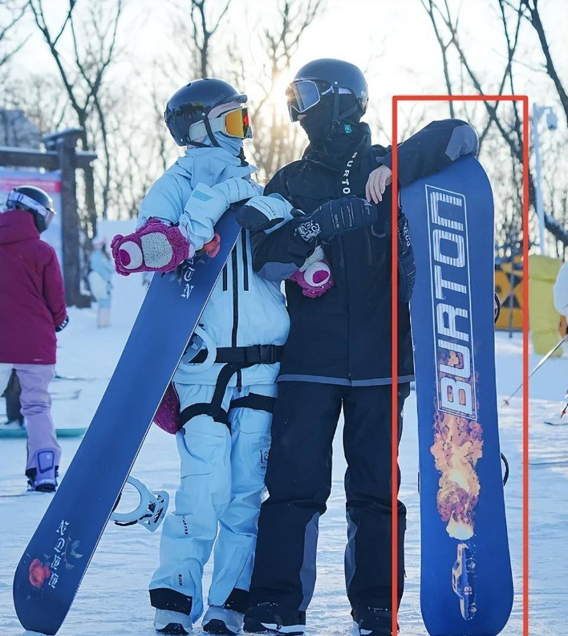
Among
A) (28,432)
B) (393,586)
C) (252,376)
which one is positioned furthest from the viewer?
(28,432)

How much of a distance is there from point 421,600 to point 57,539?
1121 mm

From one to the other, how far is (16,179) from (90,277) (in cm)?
626

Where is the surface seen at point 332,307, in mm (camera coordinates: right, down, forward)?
(151, -32, 3006)

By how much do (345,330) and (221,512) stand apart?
689 mm

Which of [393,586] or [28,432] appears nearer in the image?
[393,586]

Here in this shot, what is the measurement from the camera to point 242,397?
305cm

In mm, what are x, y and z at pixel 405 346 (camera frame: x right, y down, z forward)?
(379, 88, 3029)

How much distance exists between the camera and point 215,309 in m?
3.08

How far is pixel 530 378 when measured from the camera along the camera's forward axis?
10.7 m

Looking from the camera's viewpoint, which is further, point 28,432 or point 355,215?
point 28,432

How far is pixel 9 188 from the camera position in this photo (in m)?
12.1

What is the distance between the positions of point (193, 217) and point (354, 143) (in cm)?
57

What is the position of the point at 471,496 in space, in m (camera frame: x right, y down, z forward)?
(0.55, 0.52, 2.84)

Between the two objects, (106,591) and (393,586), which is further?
(106,591)

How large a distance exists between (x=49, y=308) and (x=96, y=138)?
2730 centimetres

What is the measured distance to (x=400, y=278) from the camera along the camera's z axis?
9.77ft

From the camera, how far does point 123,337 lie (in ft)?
53.9

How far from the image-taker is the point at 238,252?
3105 mm

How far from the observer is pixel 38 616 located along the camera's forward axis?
2.94 meters

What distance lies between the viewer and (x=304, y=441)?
9.69 feet

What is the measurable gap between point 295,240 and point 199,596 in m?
1.14

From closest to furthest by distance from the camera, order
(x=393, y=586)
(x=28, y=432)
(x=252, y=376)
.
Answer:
(x=393, y=586) → (x=252, y=376) → (x=28, y=432)
